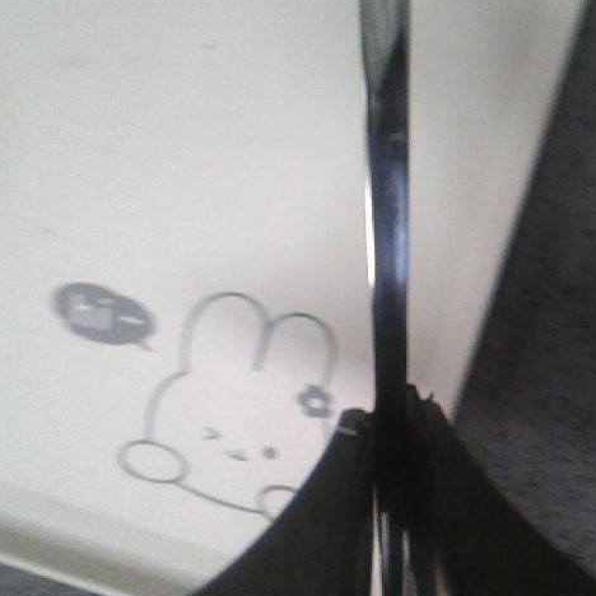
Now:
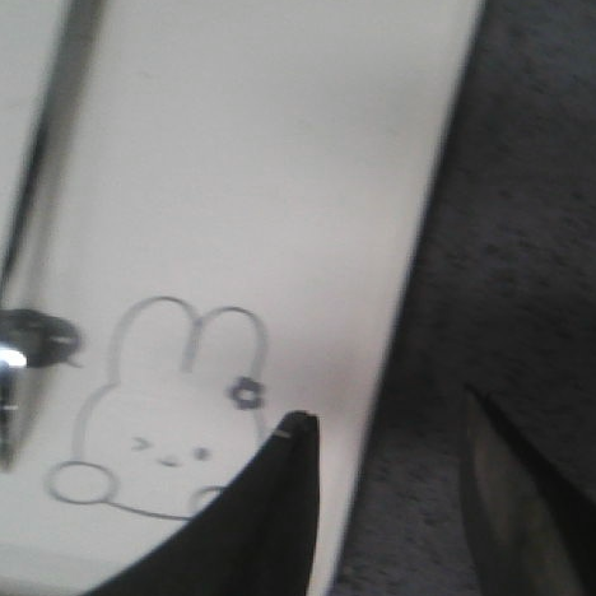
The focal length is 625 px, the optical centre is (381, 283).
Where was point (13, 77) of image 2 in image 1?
[105, 39]
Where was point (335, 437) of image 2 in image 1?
hidden
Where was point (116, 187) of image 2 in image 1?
[201, 174]
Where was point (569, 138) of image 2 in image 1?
out of view
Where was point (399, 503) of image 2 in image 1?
hidden
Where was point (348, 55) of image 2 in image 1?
[461, 67]
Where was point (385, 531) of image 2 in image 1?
hidden
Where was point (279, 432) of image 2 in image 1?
on the gripper
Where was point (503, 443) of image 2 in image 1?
on the gripper
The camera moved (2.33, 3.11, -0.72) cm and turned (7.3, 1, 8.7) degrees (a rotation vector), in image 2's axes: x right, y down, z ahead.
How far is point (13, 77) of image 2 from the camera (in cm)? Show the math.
Match in image 1: (105, 39)
Lens distortion: small
Without the rotation = (105, 39) rotated by (-7.3, -1, -8.7) degrees = (75, 168)
Disparity in y = 168 − 77 = 91 px
Pixels from centre = 168 − 283 = -115 px
Depth = (focal length × move down − pixels from centre × move ahead) ÷ disparity = (625 × 3.11 − (-115) × (-0.72)) ÷ 91 = (1943.75 − 82.8) ÷ 91 = 1860.95 ÷ 91 = 20.4 cm
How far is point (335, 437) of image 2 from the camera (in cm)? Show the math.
Match in image 1: hidden, so can't triangulate
Depth ≈ 20.4 cm
